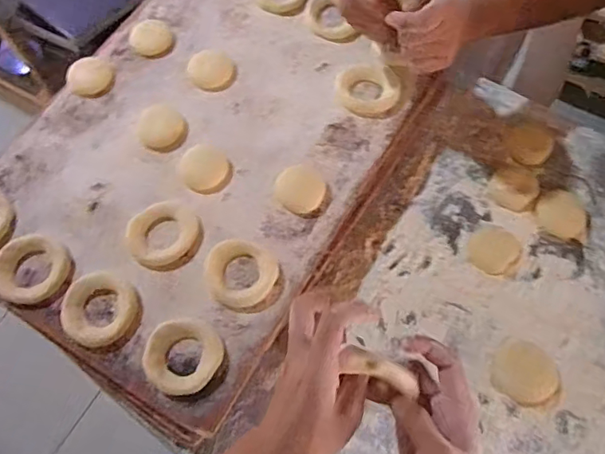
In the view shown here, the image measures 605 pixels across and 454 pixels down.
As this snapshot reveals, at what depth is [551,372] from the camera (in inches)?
22.57

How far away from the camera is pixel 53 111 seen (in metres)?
0.671

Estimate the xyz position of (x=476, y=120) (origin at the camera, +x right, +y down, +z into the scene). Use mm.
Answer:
(244, -150, 710)

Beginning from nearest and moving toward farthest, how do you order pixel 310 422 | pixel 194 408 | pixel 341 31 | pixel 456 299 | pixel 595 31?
pixel 310 422
pixel 194 408
pixel 456 299
pixel 341 31
pixel 595 31

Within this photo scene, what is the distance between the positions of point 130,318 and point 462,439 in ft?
1.155

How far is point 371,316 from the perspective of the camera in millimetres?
607

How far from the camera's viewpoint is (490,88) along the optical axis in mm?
713

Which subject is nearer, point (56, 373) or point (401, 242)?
point (401, 242)

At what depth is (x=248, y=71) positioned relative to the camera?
68.2 cm

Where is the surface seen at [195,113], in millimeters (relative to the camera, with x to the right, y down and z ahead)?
(-141, -150, 657)

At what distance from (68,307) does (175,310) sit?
11.6 centimetres

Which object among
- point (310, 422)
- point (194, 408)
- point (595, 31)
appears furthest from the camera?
point (595, 31)

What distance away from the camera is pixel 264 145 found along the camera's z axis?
0.634 m

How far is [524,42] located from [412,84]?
25.1 cm

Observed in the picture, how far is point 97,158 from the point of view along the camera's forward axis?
0.634m

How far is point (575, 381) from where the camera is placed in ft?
1.868

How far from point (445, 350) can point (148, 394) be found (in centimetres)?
30.9

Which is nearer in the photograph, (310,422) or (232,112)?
(310,422)

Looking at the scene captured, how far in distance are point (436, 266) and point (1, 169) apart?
22.08 inches

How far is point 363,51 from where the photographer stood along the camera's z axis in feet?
2.217

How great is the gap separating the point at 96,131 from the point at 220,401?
37.3cm

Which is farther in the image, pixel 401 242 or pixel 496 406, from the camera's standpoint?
pixel 401 242

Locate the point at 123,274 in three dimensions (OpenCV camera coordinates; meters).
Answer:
(-0.200, 0.053, 0.570)
